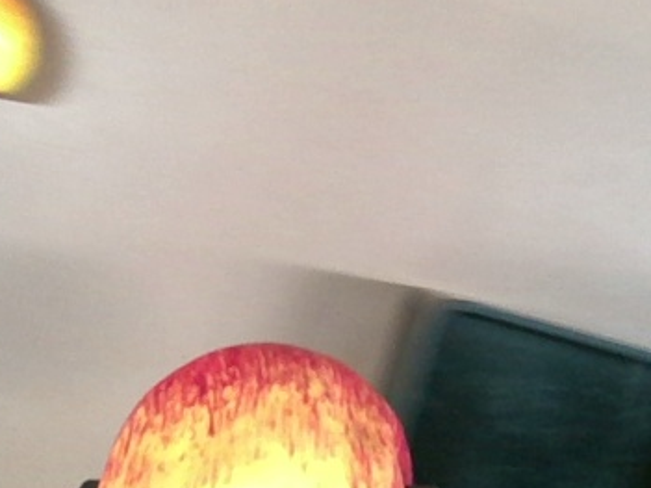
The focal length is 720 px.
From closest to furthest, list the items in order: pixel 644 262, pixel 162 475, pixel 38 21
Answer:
pixel 162 475 → pixel 38 21 → pixel 644 262

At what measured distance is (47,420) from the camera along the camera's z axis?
0.38 meters

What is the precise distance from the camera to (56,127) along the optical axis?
0.37 meters

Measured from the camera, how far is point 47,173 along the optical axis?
37.0 centimetres

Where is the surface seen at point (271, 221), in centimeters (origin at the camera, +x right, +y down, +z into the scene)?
(-2.8, -1.1, 37.6)

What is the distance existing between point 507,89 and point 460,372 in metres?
0.15

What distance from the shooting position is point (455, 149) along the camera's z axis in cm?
37.6

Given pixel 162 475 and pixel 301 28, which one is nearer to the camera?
pixel 162 475

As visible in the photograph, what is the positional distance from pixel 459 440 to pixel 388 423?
0.26 metres

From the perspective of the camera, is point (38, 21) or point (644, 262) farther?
point (644, 262)

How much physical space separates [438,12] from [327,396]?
278 mm

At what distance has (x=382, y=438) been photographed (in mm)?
140

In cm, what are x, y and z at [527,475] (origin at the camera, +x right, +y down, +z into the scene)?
(11.1, 12.7, 39.2)

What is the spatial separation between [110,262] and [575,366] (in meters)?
0.25

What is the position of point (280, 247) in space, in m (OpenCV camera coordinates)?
(-0.024, 0.002, 0.378)

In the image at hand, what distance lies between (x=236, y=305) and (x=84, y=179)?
0.10 m

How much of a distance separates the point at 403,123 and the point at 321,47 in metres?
0.06

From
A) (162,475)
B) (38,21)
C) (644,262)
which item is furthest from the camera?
(644,262)

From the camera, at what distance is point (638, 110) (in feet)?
1.24

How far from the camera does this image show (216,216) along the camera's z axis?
0.38m

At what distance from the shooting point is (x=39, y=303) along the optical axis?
1.234 ft

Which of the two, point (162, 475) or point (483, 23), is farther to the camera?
point (483, 23)

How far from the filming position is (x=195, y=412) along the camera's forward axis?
137mm
